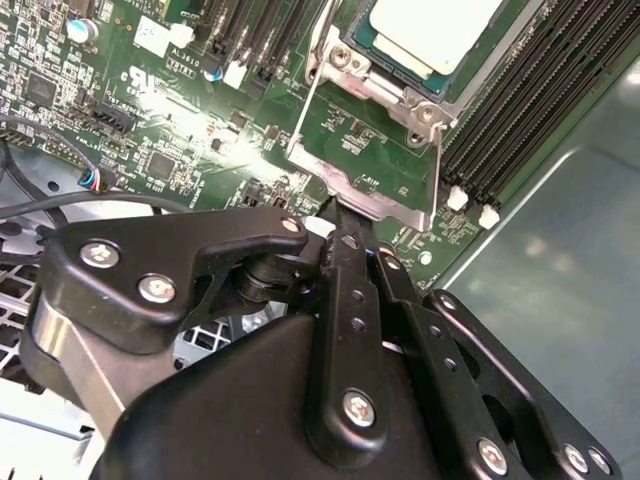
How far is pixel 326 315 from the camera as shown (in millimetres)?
83

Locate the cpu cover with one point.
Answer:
[400,211]

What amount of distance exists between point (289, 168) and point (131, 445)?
0.16m

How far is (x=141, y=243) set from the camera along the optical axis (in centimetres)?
7.8

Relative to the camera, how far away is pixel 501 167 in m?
0.20

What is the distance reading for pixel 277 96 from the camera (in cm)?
17.9

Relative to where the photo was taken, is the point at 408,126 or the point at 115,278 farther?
the point at 408,126

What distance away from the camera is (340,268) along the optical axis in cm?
10.2

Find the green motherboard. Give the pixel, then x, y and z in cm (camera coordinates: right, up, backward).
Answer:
[191, 110], at (-5.8, 5.8, -18.1)

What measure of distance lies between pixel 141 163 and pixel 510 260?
0.19 m

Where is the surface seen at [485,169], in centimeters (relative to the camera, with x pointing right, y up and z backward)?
(8.2, 3.4, -19.5)

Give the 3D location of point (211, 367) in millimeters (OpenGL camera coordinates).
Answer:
(-17, -21, -65)

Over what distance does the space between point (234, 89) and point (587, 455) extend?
174 millimetres

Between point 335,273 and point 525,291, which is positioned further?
point 525,291

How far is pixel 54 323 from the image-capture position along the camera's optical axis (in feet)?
0.22

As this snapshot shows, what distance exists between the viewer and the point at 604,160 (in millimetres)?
169

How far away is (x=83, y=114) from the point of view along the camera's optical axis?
0.18m

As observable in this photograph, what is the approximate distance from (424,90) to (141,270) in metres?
0.15
